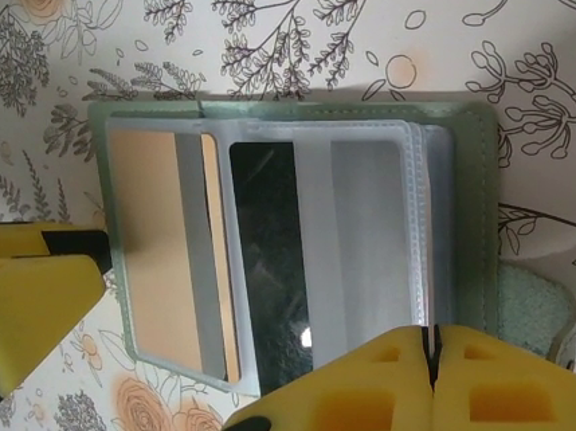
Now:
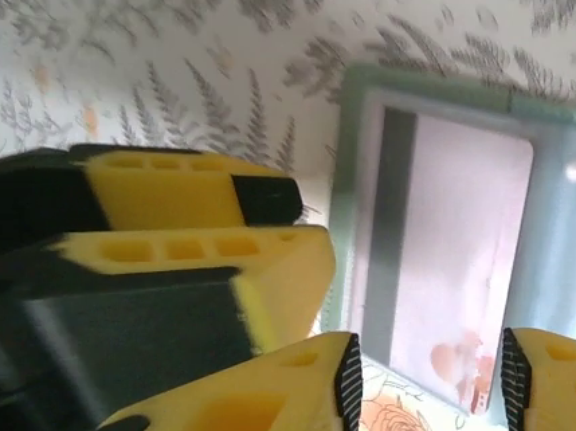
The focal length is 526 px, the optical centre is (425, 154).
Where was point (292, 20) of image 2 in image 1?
[36, 98]
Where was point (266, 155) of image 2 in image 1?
[52, 219]
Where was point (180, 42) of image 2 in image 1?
out of view
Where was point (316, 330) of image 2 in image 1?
[121, 362]
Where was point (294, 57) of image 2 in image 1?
[45, 127]
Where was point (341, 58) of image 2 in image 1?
[73, 115]
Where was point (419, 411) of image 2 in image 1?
[209, 404]
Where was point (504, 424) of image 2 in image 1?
[254, 382]
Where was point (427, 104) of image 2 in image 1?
[130, 128]
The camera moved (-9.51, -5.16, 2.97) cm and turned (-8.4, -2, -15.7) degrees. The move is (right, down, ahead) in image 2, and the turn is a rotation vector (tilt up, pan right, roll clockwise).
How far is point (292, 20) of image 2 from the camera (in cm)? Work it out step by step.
In image 1: (36, 98)
Lens distortion: too large to triangulate
Depth ≈ 19.1 cm
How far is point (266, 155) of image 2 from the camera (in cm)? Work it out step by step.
In image 1: (52, 219)
Lens distortion: too large to triangulate
Depth ≈ 21.1 cm
